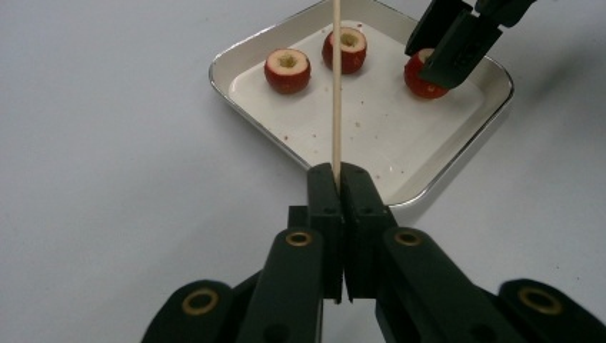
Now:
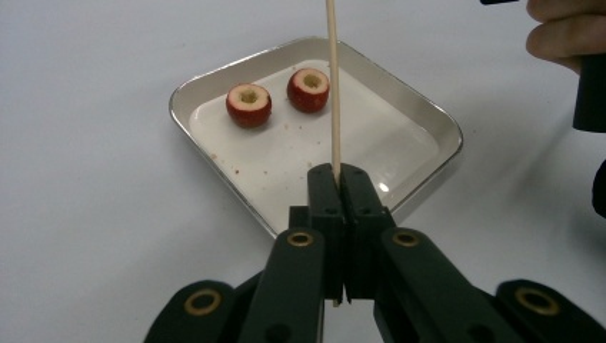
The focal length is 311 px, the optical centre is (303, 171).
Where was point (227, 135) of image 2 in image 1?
[270, 102]
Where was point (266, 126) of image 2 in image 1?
[308, 90]
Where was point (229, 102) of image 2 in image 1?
[268, 68]
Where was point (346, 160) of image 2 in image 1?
[392, 118]
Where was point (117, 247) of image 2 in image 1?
[184, 217]
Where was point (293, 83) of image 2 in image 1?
[330, 44]
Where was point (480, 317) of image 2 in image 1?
on the gripper
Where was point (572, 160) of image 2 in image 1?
out of view
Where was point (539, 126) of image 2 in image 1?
[591, 67]
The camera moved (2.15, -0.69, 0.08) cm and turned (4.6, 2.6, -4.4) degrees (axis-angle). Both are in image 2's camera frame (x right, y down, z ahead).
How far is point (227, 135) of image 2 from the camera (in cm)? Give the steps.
Match in image 1: (270, 102)
Lens distortion: small
Without the rotation = (270, 102) rotated by (-4.6, -2.6, 4.4) degrees = (261, 125)
Parallax in x = 261 - 227 = 34 px
Pixels from centre = 261 - 303 = -42 px
Depth = (focal length · move right - pixels from centre · move ahead) / parallax = (311 · 2.15 - (-42) · 0.08) / 34 = (668.65 - (-3.36)) / 34 = 672.01 / 34 = 19.8 cm
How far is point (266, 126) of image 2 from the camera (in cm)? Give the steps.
Match in image 1: (308, 90)
Lens distortion: small
Without the rotation = (308, 90) rotated by (-4.6, -2.6, 4.4) degrees = (299, 116)
Parallax in x = 299 - 266 = 33 px
Pixels from centre = 299 - 303 = -4 px
Depth = (focal length · move right - pixels from centre · move ahead) / parallax = (311 · 2.15 - (-4) · 0.08) / 33 = (668.65 - (-0.32)) / 33 = 668.97 / 33 = 20.3 cm
